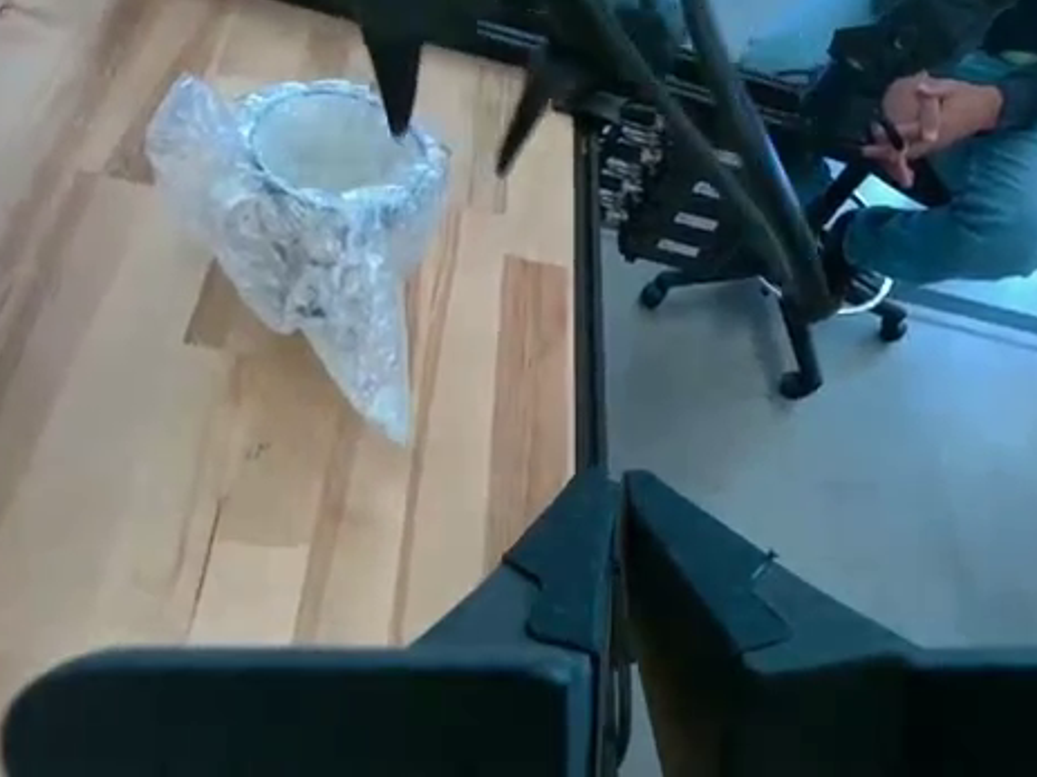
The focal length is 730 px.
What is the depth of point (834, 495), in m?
1.482
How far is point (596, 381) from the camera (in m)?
0.474
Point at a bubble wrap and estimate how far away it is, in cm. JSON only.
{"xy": [307, 195], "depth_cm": 33.3}
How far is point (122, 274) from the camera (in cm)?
40.5
